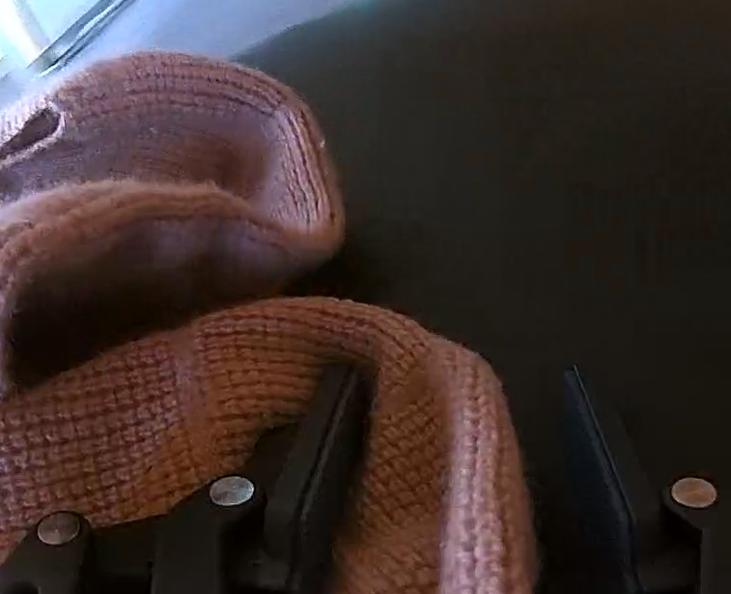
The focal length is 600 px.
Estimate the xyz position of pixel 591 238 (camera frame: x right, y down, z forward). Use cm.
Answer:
(6.0, -1.5, 15.2)

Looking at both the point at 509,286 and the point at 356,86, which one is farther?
the point at 356,86

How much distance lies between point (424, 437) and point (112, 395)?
5.3 cm

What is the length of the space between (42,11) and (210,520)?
212.1 centimetres

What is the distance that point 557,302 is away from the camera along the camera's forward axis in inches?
5.76

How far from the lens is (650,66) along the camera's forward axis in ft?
0.576

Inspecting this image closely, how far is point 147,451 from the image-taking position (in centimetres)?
9.2

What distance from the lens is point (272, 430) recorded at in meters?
0.100

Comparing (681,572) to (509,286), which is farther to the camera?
(509,286)

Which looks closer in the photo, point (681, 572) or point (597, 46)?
point (681, 572)

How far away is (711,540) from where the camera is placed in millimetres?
60

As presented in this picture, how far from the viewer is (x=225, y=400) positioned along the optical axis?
0.325 feet

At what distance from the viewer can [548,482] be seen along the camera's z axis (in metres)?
0.123

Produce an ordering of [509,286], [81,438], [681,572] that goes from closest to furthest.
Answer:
1. [681,572]
2. [81,438]
3. [509,286]

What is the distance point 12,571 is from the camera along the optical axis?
2.41 inches

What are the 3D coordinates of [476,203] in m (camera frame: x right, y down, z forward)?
(0.032, -0.027, 0.172)

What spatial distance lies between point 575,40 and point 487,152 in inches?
2.47

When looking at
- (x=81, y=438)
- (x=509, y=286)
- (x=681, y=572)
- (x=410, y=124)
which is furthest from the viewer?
(x=410, y=124)

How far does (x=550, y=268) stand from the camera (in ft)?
0.499

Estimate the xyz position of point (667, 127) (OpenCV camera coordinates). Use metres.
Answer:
(0.091, -0.051, 0.161)

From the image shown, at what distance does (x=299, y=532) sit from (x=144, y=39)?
59.7 cm

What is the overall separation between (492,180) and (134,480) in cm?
13.1

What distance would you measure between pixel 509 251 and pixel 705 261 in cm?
5.3
